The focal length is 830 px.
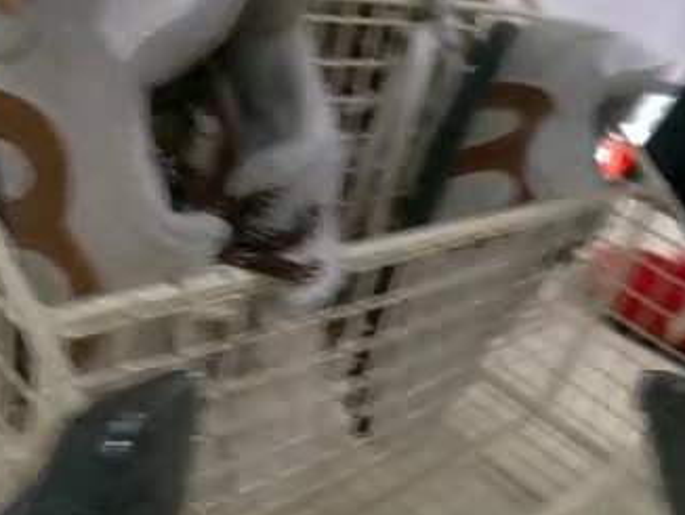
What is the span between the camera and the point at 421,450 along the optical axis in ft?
1.17

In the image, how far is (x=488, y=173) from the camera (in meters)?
0.27

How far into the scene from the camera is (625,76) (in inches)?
9.95

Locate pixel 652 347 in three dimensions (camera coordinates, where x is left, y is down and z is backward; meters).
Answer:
(-0.168, 0.049, -0.447)

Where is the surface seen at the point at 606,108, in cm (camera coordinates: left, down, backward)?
(-7.9, -4.4, -25.3)

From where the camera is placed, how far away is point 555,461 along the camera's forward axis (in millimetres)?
376

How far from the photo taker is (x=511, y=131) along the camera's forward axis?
26.1 centimetres

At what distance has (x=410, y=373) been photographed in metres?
0.30

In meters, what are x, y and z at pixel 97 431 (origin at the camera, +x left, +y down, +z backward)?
(0.023, 0.016, -0.076)

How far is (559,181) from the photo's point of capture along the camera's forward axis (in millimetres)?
259

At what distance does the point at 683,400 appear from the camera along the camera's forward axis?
0.298 feet

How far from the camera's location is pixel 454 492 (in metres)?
0.34
